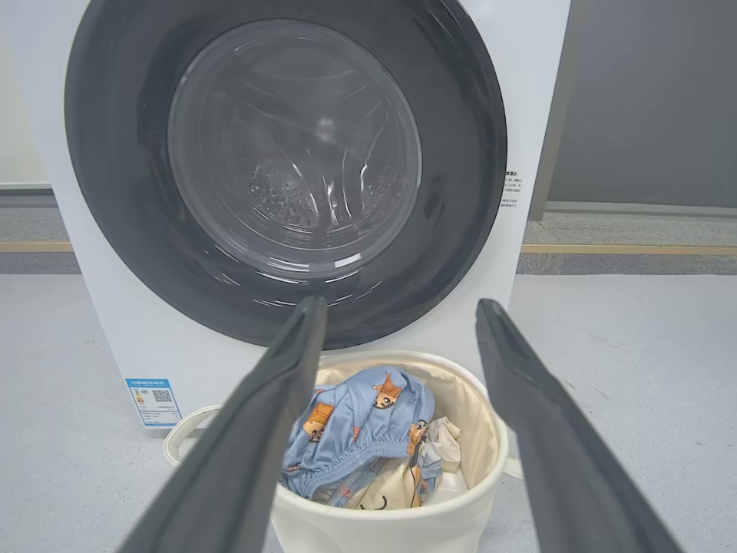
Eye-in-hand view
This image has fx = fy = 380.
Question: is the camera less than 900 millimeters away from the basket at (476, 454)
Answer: yep

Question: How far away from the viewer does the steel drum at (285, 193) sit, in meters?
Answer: 0.522 meters

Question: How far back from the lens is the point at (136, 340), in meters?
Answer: 0.598 meters

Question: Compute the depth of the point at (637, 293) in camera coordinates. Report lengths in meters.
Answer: 1.155 meters

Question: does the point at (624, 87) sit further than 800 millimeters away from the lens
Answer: yep

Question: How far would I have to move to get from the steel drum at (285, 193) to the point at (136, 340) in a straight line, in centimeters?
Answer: 32.1 centimeters

